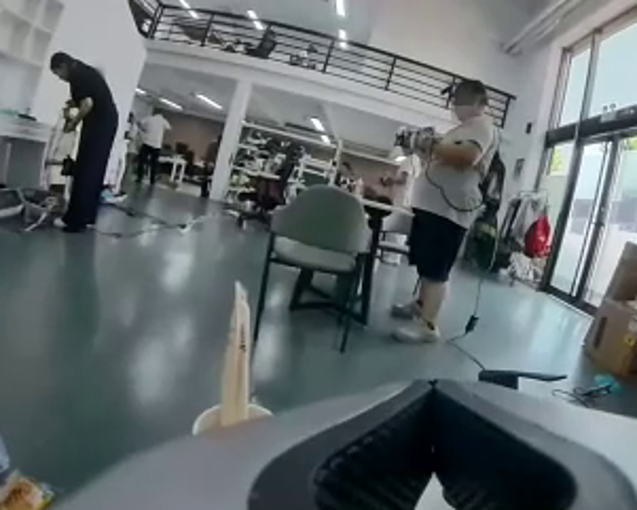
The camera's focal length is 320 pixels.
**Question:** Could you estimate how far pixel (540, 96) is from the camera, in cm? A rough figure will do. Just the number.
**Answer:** 425

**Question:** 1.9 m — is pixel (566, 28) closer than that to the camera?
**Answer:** No

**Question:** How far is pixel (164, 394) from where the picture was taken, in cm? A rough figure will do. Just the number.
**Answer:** 114

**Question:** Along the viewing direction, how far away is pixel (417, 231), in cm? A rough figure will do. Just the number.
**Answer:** 185

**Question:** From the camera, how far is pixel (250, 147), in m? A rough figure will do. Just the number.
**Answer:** 6.06

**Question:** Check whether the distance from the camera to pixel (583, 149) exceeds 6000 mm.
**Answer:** No

